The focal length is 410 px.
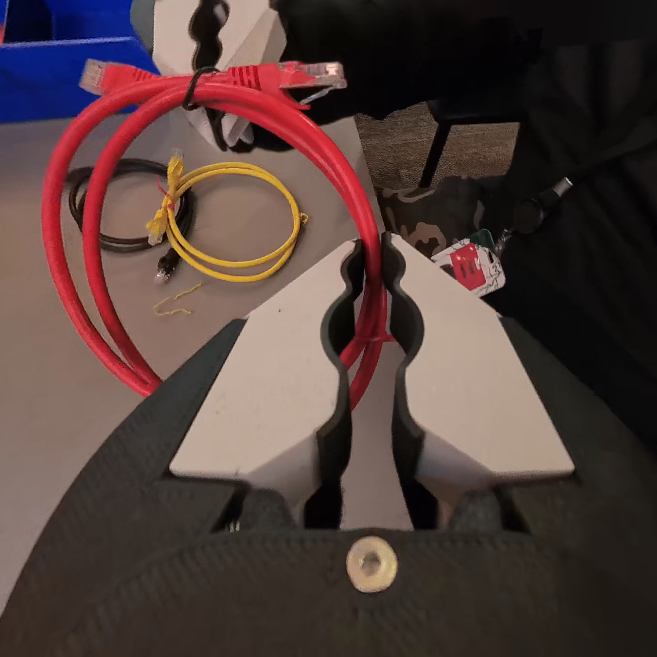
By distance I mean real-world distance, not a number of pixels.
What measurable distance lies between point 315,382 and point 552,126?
14.47 inches

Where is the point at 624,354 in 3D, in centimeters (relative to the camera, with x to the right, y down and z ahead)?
(23.9, 2.0, 30.5)

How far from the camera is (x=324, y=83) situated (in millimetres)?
133

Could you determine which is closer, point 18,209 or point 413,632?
point 413,632

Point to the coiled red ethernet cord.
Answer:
(69, 270)

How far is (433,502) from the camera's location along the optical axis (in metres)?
0.36

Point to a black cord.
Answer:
(125, 244)

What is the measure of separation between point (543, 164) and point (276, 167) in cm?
29.6

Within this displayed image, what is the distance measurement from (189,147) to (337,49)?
0.796 ft

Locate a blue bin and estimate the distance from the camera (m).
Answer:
(11, 18), 0.446 m

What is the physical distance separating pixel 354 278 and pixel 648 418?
0.34m

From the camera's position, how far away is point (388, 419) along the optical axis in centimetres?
38.9

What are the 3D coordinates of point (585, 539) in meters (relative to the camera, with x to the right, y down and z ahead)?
(0.035, 0.028, 0.055)

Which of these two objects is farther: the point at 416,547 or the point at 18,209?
the point at 18,209

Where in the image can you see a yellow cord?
(247, 218)

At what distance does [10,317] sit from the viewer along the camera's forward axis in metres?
0.43

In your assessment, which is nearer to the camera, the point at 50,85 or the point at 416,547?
the point at 416,547

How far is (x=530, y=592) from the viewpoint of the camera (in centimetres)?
4.8

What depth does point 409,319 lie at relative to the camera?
97 millimetres

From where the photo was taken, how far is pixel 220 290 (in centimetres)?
43.1

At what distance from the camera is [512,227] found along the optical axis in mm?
366
